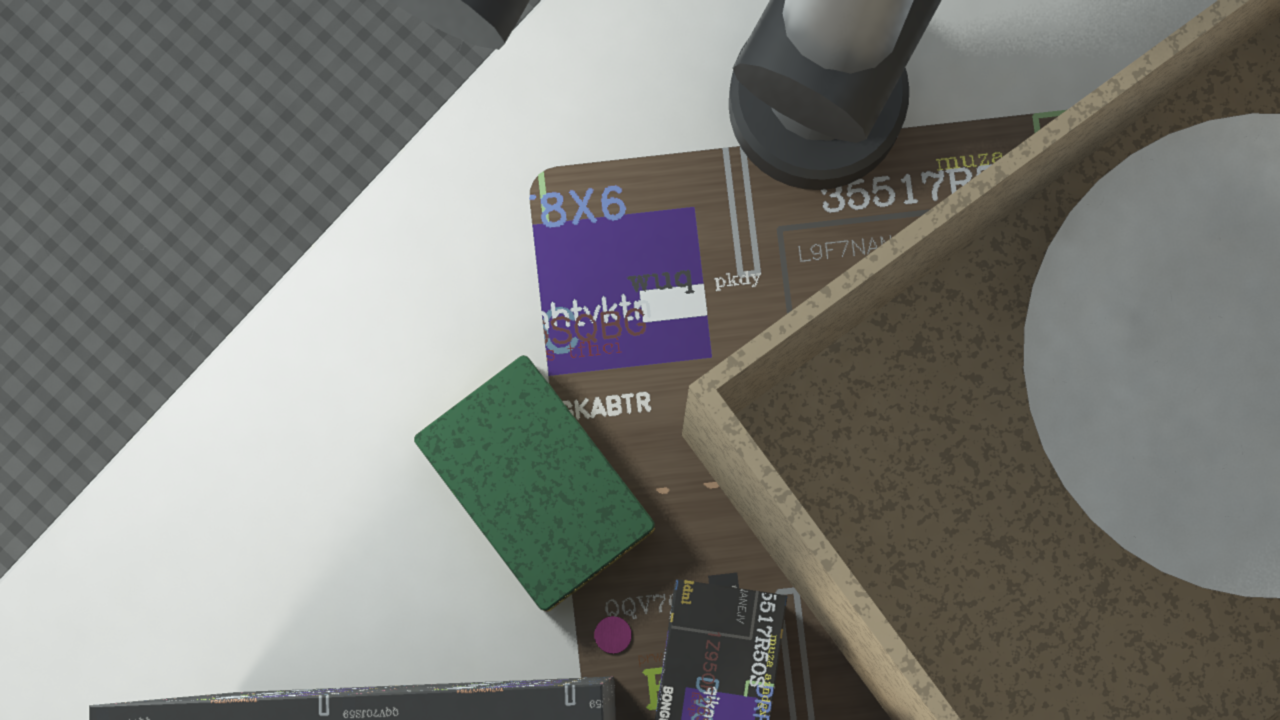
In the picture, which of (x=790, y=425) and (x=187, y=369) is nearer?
(x=790, y=425)

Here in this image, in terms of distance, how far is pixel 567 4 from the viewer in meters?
1.21

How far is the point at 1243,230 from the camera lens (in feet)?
3.63

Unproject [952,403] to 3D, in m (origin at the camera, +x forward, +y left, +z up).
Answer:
(1.182, -0.161, -0.022)

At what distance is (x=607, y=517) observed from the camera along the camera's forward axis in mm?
1148

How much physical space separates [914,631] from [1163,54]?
0.34 metres

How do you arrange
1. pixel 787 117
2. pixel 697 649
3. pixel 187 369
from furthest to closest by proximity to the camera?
pixel 187 369 → pixel 787 117 → pixel 697 649

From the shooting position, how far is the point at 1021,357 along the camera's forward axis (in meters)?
1.19

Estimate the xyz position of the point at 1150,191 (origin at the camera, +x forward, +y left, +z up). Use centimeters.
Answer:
(110.6, -24.6, 8.1)

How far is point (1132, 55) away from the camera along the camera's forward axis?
1209 millimetres

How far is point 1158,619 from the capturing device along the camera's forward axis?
1168mm

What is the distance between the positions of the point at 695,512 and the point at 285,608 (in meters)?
0.22

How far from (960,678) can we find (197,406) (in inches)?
16.39

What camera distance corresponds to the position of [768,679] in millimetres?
1071

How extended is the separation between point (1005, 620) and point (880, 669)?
0.516 feet

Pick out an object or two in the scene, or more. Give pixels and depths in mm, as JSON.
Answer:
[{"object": "coin", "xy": [613, 634], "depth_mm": 1169}]

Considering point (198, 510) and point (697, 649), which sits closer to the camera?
point (697, 649)

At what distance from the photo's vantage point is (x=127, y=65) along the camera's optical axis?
1.99 meters
